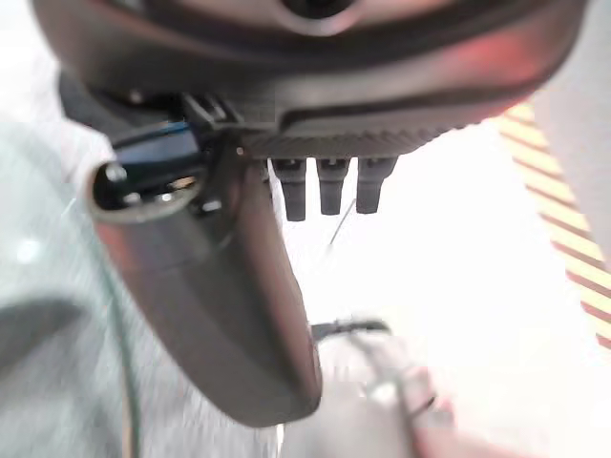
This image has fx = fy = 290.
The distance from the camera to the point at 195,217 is 5.4 centimetres.
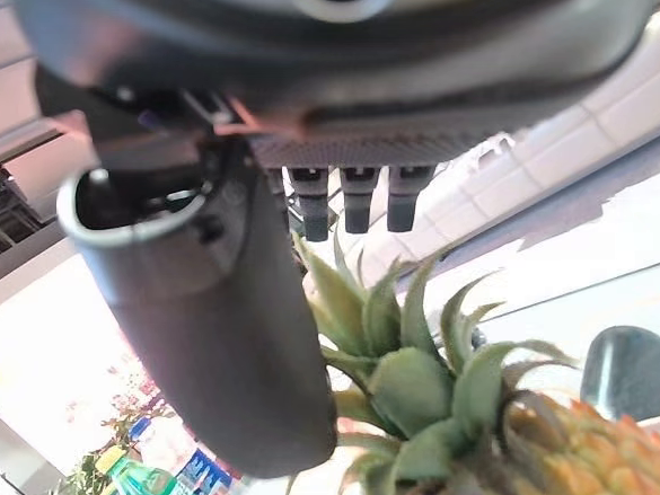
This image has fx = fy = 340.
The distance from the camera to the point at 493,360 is 10.2 centimetres.
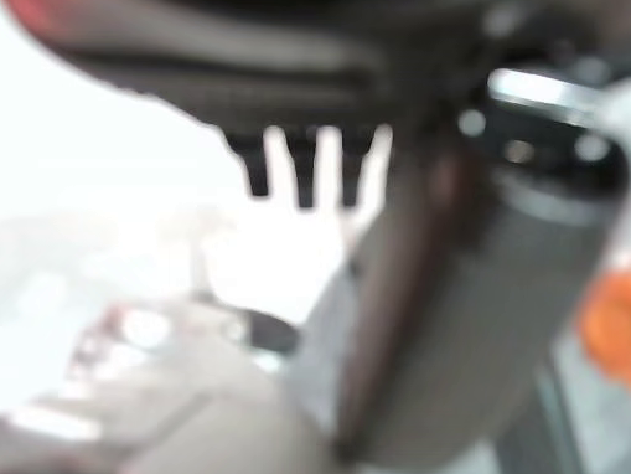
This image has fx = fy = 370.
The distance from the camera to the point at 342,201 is 16.6 centimetres.
